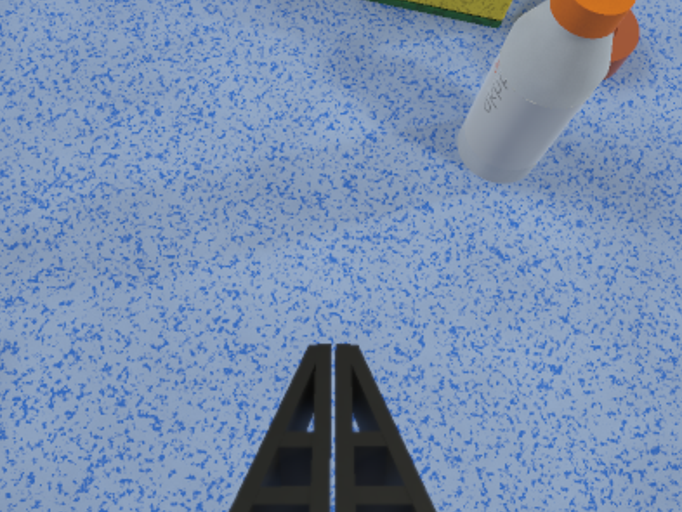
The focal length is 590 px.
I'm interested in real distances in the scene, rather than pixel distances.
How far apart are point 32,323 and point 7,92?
13.4 centimetres

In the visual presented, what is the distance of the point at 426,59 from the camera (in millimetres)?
361

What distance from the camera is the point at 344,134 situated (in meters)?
0.336

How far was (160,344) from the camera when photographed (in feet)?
0.925

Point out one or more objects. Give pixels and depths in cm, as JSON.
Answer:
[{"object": "bottle", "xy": [545, 72], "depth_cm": 25.4}]

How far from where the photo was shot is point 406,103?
0.348 m

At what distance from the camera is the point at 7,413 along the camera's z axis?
26.4 cm

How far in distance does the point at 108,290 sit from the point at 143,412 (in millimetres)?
62

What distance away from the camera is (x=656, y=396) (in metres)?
0.297

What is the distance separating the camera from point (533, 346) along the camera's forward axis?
0.985 feet

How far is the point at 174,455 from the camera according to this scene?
0.867 feet

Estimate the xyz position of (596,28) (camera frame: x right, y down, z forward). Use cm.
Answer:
(10.1, -9.0, 23.4)

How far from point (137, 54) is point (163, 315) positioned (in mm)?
157

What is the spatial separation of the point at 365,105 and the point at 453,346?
0.486 ft

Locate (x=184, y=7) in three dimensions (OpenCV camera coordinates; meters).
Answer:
(-0.094, -0.149, 0.358)

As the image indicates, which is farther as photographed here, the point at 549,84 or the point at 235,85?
the point at 235,85
